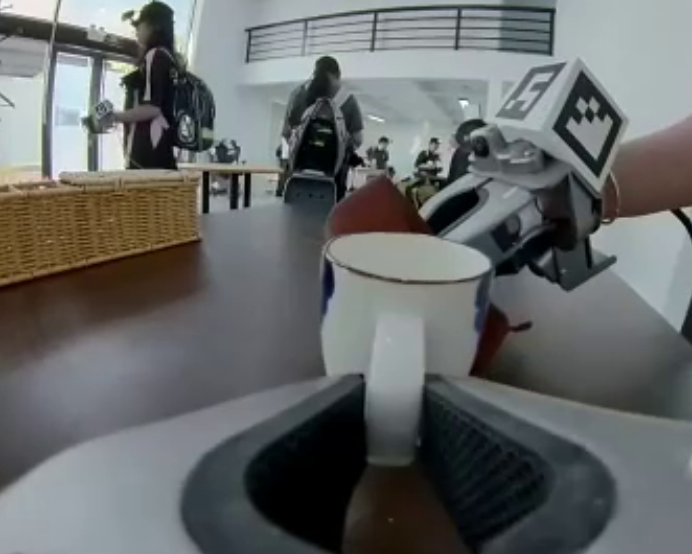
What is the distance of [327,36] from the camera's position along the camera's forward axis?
15.094 ft

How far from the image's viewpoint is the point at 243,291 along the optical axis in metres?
0.324

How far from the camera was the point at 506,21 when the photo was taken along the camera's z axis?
3325 mm

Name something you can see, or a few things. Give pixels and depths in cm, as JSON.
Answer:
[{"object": "mug", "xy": [406, 304], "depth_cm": 12.1}]

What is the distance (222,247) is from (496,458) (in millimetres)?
452

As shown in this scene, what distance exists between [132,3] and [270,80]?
2.849 m

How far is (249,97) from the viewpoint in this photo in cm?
574.8

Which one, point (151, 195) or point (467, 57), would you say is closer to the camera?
point (151, 195)

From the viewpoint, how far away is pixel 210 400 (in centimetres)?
17.9

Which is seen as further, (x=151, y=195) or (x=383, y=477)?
(x=151, y=195)

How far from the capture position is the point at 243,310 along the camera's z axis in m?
0.285

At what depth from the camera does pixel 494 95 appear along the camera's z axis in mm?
3818

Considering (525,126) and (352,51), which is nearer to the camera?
(525,126)

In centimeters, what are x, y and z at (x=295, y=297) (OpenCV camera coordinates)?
(-5.0, 2.1, 31.7)

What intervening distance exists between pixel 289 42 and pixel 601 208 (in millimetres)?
6574

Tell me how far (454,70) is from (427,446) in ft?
17.152

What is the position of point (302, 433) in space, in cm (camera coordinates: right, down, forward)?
(-1.2, 4.2, 8.2)

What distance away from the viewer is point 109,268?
33.6 centimetres
